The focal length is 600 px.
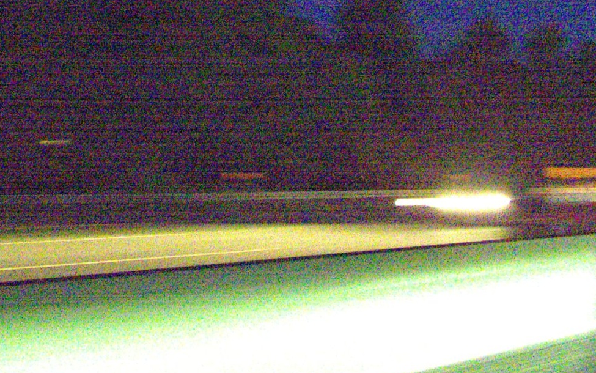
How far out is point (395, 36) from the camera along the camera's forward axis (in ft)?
142

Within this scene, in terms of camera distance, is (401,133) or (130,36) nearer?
(130,36)

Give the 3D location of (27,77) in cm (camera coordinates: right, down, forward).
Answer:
(-1080, -415, 2261)

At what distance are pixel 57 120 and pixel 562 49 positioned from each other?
5003cm

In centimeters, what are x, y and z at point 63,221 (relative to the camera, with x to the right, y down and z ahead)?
(-709, 104, 1745)

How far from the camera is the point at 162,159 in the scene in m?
26.4

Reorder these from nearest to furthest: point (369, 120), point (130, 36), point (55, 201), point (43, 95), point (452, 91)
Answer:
1. point (55, 201)
2. point (43, 95)
3. point (130, 36)
4. point (369, 120)
5. point (452, 91)

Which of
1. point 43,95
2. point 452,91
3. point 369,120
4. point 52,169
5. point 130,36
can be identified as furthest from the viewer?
point 452,91

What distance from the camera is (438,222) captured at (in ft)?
59.8

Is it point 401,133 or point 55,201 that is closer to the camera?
point 55,201

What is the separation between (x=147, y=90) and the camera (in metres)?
25.4

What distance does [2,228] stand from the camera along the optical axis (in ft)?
48.5

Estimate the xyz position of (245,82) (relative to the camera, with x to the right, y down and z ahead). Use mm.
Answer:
(-2496, -4714, 28141)

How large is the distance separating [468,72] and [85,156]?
44.3m

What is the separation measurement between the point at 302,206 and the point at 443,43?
133ft

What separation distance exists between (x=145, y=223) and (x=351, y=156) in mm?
16735

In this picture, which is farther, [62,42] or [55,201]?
[62,42]

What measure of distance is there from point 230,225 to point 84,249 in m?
6.36

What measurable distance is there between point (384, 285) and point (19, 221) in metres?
16.0

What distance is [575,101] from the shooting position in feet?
179

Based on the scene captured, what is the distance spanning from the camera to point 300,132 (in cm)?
2895

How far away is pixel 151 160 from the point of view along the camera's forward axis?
24677mm

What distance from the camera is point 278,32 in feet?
106
